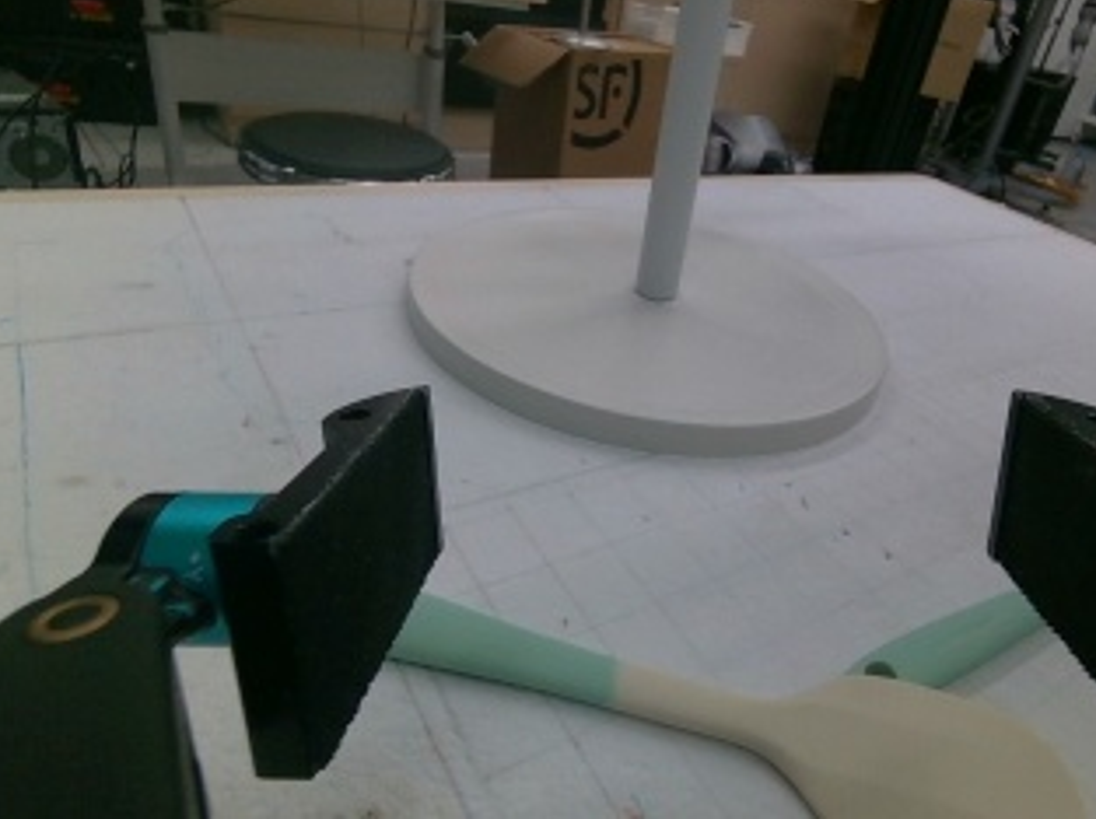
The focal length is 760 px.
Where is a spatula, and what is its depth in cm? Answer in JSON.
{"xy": [884, 747], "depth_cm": 16.7}
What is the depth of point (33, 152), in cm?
136.7
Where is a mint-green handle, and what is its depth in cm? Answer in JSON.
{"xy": [950, 645], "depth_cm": 19.6}
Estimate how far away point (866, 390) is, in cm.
29.5
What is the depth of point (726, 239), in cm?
41.4
